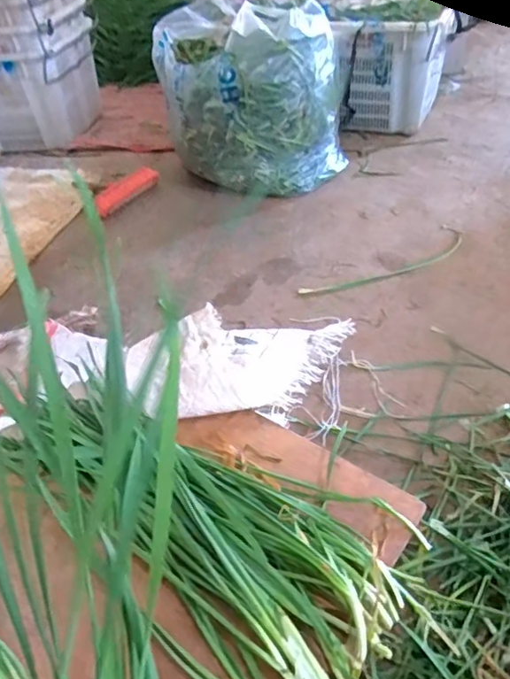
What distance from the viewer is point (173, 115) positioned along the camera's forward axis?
5.662 ft

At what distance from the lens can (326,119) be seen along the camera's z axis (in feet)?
5.671

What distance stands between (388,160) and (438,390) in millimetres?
1061

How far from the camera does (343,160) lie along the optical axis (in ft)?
6.115

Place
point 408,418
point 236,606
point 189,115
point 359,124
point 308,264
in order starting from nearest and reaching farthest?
1. point 236,606
2. point 408,418
3. point 308,264
4. point 189,115
5. point 359,124

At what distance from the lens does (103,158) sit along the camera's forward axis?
2.154m

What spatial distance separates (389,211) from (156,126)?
117.4 centimetres

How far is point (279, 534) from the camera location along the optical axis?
1.656ft

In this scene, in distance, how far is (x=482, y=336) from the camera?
1.208 m

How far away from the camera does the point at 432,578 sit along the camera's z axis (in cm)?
81.8

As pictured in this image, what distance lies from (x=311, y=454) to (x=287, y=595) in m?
0.159

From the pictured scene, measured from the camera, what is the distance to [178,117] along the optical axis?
5.586 ft

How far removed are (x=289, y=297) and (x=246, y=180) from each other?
1.794ft

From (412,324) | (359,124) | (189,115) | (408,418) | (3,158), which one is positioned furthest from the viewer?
(3,158)

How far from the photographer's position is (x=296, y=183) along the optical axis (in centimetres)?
174.0

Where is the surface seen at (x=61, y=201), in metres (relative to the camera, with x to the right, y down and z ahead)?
(-0.644, -0.460, 1.914)

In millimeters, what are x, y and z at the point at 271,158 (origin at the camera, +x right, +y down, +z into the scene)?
(49, -540, 1709)

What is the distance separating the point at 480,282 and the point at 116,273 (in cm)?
90.6

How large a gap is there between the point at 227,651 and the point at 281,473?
175 millimetres

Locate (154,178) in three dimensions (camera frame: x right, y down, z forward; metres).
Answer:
(-0.313, -0.501, 1.788)

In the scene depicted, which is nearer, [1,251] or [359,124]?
[1,251]

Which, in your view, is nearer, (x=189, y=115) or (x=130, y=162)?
(x=189, y=115)

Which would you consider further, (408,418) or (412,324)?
(412,324)
